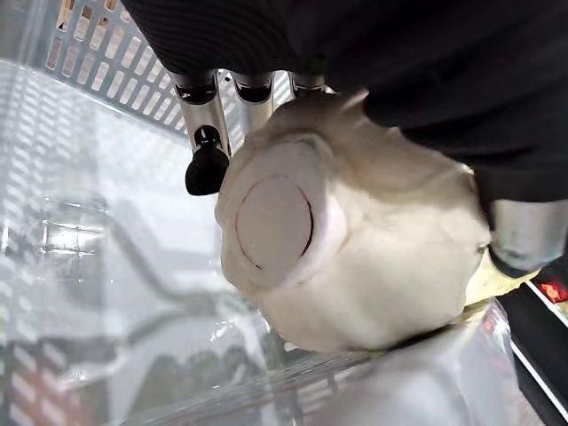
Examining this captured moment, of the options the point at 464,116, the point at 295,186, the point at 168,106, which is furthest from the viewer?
the point at 168,106

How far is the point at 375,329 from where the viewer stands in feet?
0.266

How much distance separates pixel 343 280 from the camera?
0.074 m

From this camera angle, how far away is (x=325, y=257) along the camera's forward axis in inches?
2.79

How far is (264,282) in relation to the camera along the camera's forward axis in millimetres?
78

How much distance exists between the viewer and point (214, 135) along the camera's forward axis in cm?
13.4

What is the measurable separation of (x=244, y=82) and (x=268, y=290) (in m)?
0.094

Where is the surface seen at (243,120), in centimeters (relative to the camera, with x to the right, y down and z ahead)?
(-2.5, -5.2, 13.9)

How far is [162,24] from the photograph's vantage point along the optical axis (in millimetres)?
72

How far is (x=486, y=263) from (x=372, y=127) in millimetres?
54

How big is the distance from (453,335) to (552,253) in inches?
1.48

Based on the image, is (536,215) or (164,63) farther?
(164,63)

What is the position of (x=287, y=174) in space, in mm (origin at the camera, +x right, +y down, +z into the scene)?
(-1, -13, 75)

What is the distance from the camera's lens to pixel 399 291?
0.247ft

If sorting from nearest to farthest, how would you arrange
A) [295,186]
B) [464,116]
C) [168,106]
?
[464,116] → [295,186] → [168,106]

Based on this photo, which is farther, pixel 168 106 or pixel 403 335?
pixel 168 106

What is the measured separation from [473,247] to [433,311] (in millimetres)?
21

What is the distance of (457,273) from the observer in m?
0.074

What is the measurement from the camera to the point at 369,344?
83 mm

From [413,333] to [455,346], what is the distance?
1.5 centimetres

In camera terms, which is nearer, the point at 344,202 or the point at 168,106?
the point at 344,202

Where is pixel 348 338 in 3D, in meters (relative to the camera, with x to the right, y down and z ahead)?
(0.017, 0.036, 0.082)

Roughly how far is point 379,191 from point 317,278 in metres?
0.029
